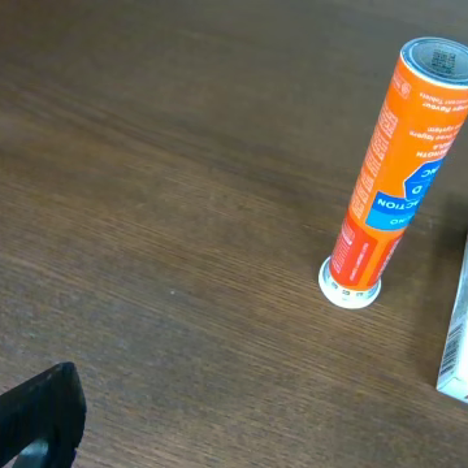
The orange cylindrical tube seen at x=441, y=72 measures 27 mm across.
